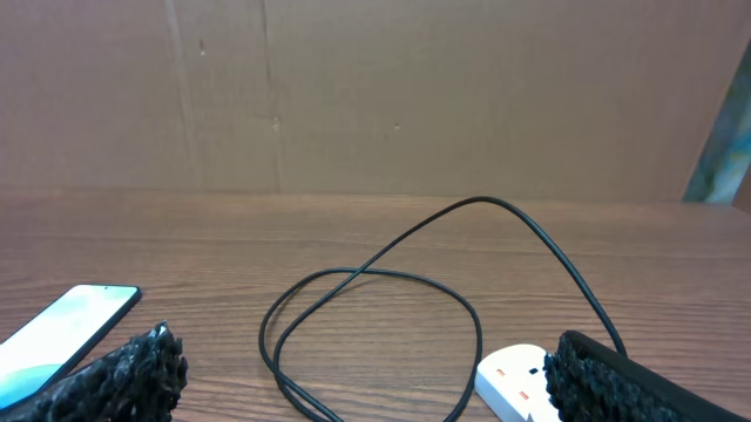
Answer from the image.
Query: How far forward until the jaws are level with the phone, in m? A rough figure will do. Reply in plain English.
Result: Around 0.17 meters forward.
Query: Alignment to the white plug, two components please: lateral and vertical. In m, please. A rough figure will do. Reply in plain English.
Result: Approximately 0.10 meters to the right and 0.16 meters down.
Query: How far across, left or right, is the phone from the jaws, in m? A rough figure will do. Reply in plain English.
Result: My estimate is 0.28 meters to the left.
